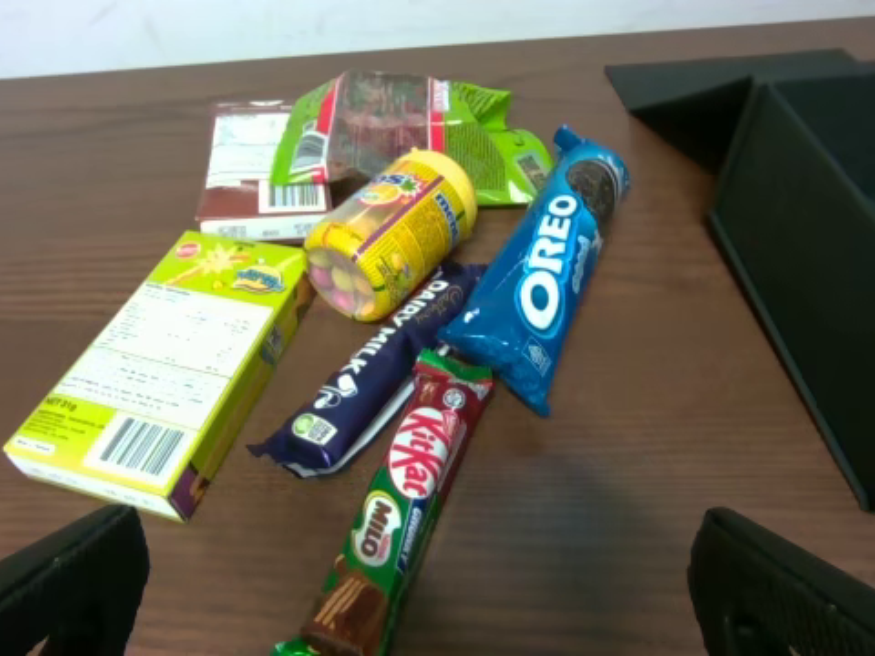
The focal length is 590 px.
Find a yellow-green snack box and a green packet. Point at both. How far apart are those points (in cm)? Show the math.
Yellow-green snack box: at (126, 434), depth ≈ 23.9 cm
Green packet: at (374, 115), depth ≈ 39.6 cm
Difference across the image ≈ 20.7 cm
Depth difference = 39.6 - 23.9 = 15.7 cm
Distance = √(difference across the image² + depth difference²) = √(20.7² + 15.7²) = 26.0 cm
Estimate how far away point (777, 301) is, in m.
0.277
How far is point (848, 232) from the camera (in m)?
0.228
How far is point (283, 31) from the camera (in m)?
0.575
